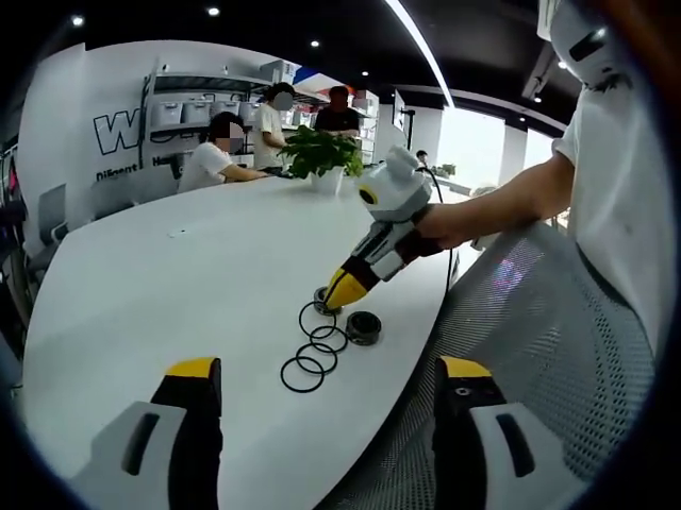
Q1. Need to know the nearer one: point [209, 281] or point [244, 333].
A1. point [244, 333]

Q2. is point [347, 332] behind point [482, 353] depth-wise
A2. yes

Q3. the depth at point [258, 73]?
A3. 202.0 centimetres

